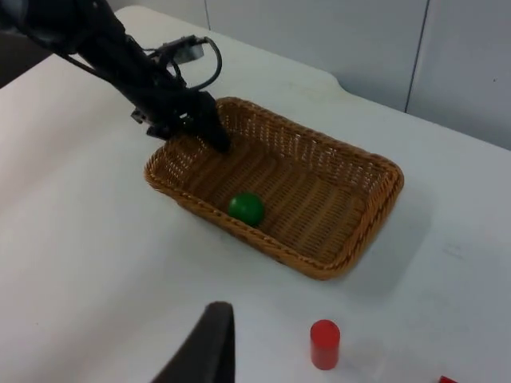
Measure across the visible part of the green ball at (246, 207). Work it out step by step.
True size: about 4.4 cm
Endpoints: (231, 200), (263, 215)
Apparent size = sqrt((263 - 231)^2 + (215 - 200)^2) = 35 px
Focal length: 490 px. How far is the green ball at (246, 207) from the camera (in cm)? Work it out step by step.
Distance from the camera = focal length * true size / apparent size = 490 * 4.4 / 35 = 61.6 cm
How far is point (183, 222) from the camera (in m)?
0.646
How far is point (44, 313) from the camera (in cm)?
57.6
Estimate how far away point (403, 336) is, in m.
0.525
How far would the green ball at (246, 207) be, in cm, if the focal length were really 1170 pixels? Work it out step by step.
Distance from the camera = focal length * true size / apparent size = 1170 * 4.4 / 35 = 147.1 cm
